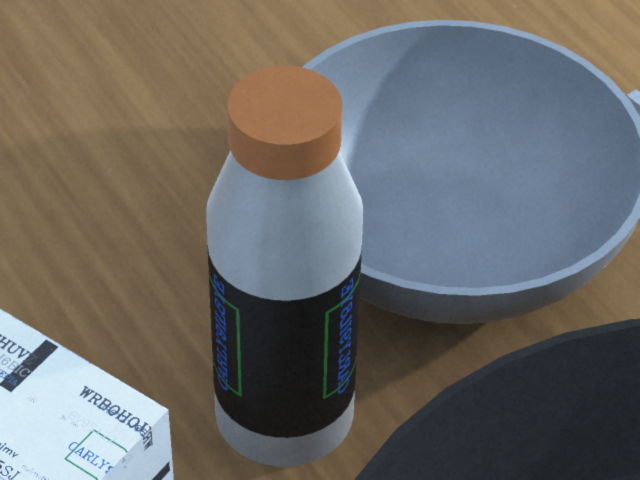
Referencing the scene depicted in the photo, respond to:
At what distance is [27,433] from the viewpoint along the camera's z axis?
46.7 centimetres

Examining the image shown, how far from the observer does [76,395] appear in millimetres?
476

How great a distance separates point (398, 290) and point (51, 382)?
4.67 inches

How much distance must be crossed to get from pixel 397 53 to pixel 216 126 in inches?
2.86

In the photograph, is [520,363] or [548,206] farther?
[548,206]

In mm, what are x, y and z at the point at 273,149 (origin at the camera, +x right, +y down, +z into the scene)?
(-12, -23, 460)

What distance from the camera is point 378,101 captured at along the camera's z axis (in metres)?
0.631

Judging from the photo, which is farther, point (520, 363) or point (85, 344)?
point (85, 344)

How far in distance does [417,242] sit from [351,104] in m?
0.056

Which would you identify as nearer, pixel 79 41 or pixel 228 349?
pixel 228 349

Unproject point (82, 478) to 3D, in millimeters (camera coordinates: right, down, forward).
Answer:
(-61, 61, 458)

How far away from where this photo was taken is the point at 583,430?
53.7 centimetres

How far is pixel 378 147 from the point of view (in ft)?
2.071

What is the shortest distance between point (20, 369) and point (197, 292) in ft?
0.407

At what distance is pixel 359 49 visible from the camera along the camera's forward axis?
0.620m

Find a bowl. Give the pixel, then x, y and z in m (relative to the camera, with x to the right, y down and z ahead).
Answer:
[482, 167], at (0.057, -0.026, 0.633)

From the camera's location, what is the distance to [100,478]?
0.459 m

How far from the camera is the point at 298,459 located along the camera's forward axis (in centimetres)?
54.9
